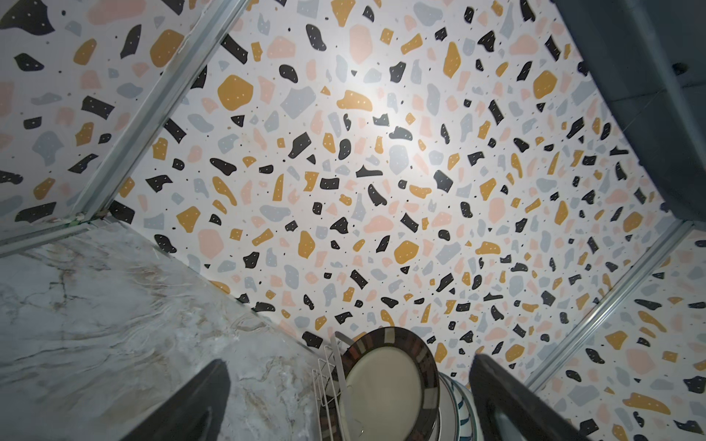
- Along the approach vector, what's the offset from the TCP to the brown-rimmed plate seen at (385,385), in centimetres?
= 22.5
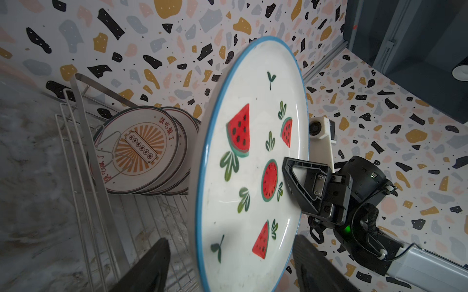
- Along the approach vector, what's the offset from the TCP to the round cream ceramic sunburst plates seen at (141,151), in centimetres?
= 22.8
